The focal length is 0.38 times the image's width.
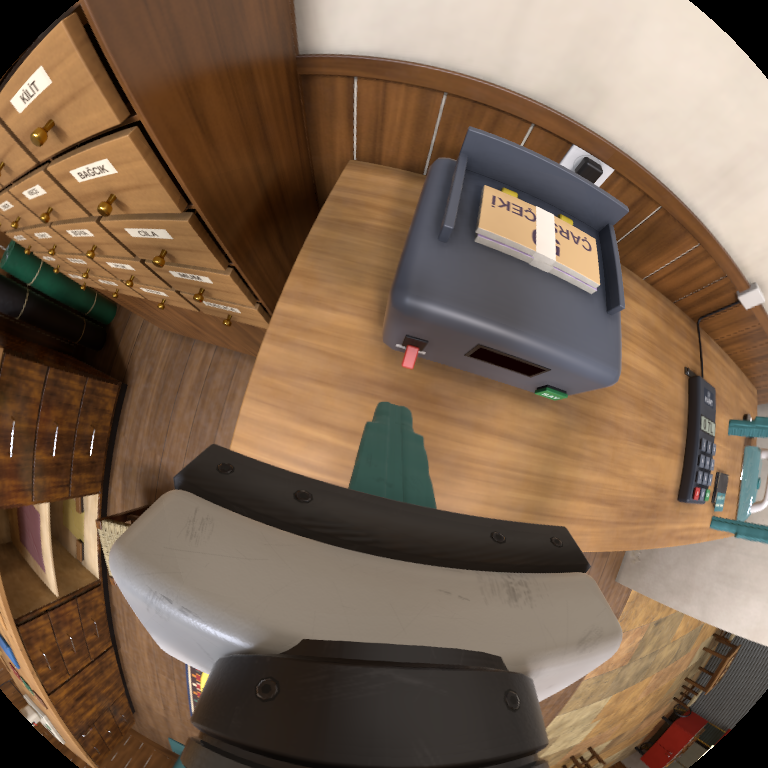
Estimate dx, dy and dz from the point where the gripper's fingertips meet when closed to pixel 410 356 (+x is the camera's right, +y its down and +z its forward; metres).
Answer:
(0.025, -0.054, 0.140)

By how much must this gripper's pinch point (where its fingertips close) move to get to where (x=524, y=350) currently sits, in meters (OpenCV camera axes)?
(0.131, -0.056, 0.077)

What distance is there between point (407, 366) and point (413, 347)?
0.022m

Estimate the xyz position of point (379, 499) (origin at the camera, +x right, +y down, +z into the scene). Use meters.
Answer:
(-0.001, 0.029, 0.071)

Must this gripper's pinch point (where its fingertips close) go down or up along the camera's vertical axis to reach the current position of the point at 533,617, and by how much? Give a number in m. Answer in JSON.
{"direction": "down", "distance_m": 0.023}

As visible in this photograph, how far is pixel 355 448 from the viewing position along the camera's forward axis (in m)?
0.374

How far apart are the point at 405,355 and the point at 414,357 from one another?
1.0 centimetres

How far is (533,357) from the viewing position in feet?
0.872

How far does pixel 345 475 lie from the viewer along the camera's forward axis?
0.367 m

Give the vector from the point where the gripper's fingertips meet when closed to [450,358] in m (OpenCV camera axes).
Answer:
(0.075, -0.054, 0.159)

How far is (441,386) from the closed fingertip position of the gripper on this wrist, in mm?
224

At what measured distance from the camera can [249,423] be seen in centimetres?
36.8

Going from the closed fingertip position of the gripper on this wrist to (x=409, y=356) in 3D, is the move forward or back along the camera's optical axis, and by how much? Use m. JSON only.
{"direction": "forward", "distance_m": 0.140}

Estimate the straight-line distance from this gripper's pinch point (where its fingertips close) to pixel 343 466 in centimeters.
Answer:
21.0

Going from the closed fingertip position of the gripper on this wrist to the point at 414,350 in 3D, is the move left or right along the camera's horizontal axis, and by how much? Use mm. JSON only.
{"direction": "right", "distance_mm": 30}

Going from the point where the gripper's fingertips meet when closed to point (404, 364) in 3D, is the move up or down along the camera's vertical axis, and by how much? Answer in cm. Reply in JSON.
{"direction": "up", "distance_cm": 4.5}

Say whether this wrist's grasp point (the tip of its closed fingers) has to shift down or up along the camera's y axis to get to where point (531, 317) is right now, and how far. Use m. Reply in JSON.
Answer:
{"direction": "up", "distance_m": 0.087}

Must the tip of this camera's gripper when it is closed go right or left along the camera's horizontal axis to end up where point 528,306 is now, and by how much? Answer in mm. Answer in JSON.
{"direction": "right", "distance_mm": 135}

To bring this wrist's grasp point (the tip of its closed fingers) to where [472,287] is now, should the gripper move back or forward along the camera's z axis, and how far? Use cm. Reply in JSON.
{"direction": "forward", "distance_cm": 6.9}

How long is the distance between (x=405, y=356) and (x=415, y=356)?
1.1cm
